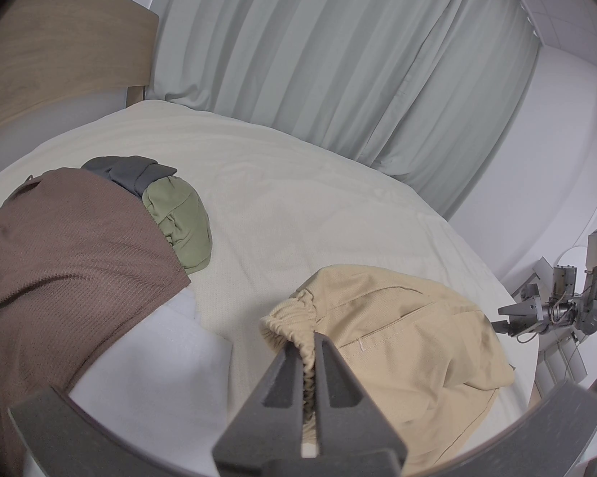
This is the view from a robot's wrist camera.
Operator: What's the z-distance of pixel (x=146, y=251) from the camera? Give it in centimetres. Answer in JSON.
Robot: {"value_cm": 14.5}
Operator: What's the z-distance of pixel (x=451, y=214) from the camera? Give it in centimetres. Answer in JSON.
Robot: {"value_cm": 165.1}
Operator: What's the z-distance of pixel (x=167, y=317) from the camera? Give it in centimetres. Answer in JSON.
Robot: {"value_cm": 12.6}
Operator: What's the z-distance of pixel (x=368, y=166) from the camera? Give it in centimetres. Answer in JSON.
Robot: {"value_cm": 125.4}
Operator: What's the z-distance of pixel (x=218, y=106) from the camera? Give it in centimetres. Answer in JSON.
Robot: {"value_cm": 84.6}
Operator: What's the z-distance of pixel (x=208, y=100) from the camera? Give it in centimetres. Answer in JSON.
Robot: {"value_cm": 82.2}
